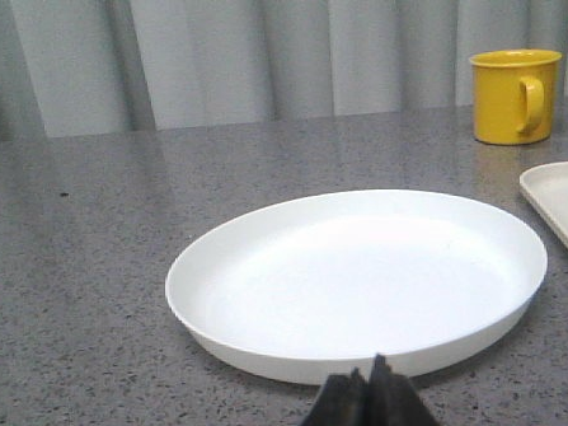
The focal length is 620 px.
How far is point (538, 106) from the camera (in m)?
0.515
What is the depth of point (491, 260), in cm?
33.6
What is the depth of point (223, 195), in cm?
48.5
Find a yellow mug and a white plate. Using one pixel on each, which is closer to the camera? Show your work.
Yellow mug: pixel (516, 96), depth: about 52.5 cm
White plate: pixel (215, 286), depth: about 32.7 cm
Depths: 32.7 < 52.5
Closer to the camera: white plate
